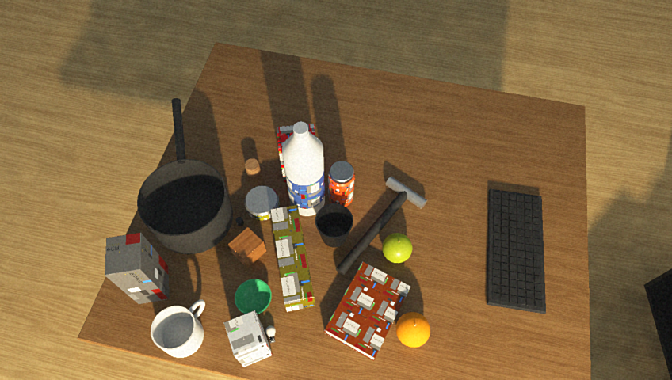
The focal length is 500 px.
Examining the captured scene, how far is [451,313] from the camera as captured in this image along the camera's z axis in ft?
3.711

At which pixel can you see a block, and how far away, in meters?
[247,247], 1.144 meters

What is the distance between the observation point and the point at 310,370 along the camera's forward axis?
42.14 inches

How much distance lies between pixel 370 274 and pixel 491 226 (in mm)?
328

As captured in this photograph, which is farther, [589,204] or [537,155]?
[589,204]

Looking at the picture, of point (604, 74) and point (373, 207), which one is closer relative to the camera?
point (373, 207)

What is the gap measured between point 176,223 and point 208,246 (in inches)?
4.40

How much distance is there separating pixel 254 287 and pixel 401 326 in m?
0.343

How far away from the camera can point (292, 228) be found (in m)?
1.154

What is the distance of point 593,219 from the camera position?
206.7 centimetres

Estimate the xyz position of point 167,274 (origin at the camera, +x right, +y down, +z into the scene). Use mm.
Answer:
(-390, 196, 1161)

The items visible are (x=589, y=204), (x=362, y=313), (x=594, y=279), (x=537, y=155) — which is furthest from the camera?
(x=589, y=204)

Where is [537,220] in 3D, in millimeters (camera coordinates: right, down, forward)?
(494, 75, 1227)

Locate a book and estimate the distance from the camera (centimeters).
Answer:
[367, 310], 110.1 centimeters

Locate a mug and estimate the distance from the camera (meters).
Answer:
[178,330], 1.105 meters

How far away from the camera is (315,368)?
3.517 feet

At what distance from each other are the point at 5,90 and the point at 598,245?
273.7cm

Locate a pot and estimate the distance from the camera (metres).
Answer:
(185, 200), 1.262 metres

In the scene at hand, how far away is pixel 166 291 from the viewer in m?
1.132

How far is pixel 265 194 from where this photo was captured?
1.237 m

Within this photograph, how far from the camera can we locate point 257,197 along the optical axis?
123.3cm
